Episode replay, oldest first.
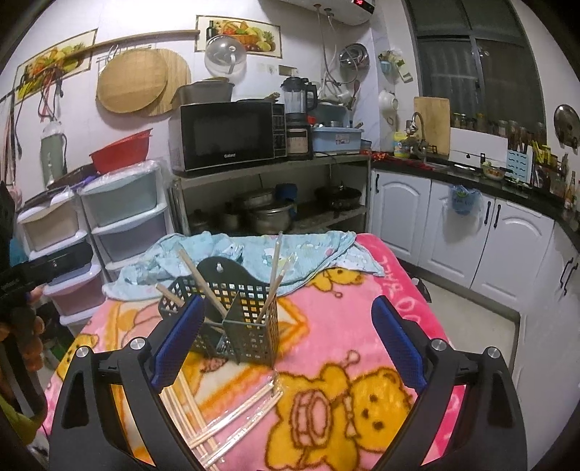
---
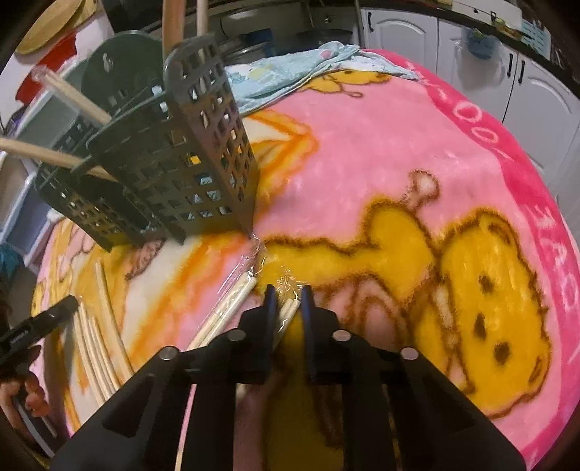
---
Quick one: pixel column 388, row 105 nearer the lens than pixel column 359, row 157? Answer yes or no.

no

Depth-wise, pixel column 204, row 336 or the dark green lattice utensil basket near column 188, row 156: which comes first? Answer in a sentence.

That's the dark green lattice utensil basket near column 188, row 156.

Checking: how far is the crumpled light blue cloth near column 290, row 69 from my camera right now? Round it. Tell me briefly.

Looks like 27 centimetres.

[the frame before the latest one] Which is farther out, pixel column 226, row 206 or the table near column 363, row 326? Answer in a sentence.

That would be pixel column 226, row 206.

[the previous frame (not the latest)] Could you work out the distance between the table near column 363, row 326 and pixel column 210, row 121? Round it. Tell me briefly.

Roughly 81 centimetres in a straight line.

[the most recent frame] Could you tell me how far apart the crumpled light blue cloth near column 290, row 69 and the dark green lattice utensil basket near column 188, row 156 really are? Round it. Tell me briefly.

Around 28 centimetres, point to point.

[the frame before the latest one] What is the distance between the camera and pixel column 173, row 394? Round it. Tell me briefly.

Roughly 25 centimetres.

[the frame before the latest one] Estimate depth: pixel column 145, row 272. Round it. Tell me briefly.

50 centimetres from the camera.

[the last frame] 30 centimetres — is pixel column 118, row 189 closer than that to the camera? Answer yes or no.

yes

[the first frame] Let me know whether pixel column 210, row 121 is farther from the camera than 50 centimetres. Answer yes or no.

yes

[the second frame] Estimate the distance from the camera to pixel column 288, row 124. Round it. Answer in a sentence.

I'd say 21 centimetres.

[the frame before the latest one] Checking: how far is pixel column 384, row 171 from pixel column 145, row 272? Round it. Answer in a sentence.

My estimate is 138 centimetres.

